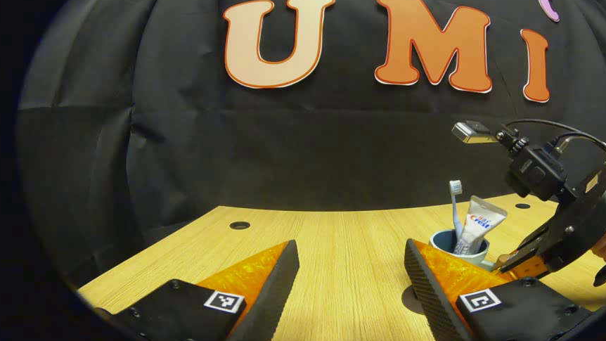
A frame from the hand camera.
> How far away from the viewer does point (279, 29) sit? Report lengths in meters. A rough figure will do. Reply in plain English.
Looks like 0.46m.
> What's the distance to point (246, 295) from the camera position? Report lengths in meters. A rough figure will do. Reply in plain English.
I'd say 0.09m.
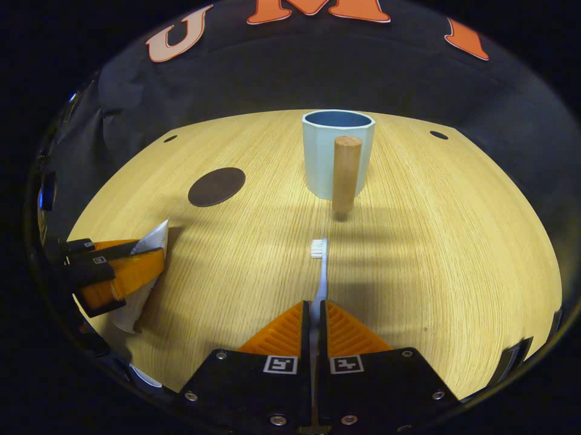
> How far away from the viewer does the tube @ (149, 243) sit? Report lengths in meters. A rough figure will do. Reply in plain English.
Looks like 0.17m.
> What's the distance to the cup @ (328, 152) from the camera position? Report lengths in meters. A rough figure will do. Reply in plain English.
I'd say 0.17m.
